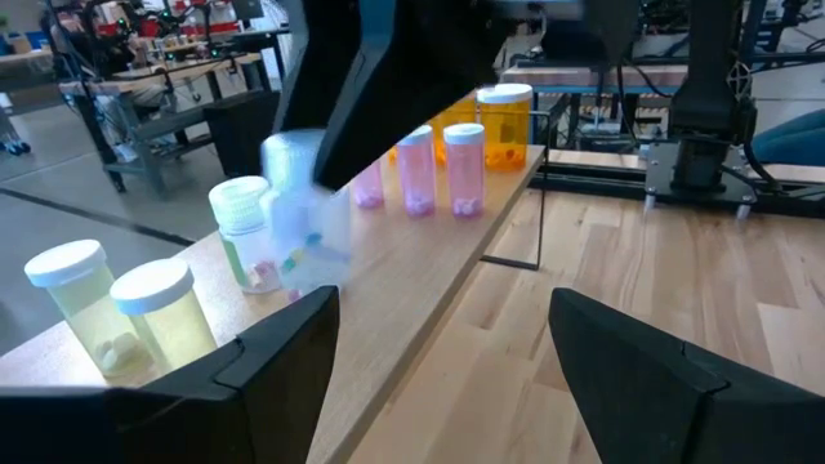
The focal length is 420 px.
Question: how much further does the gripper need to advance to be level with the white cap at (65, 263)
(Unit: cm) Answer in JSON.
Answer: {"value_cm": 5.8}

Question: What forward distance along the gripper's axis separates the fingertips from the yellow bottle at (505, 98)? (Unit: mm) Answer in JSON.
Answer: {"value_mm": 260}

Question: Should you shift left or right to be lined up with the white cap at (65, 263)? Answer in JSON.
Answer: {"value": "left"}

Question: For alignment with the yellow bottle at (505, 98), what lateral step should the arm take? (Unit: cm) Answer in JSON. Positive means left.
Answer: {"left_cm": -6.3}

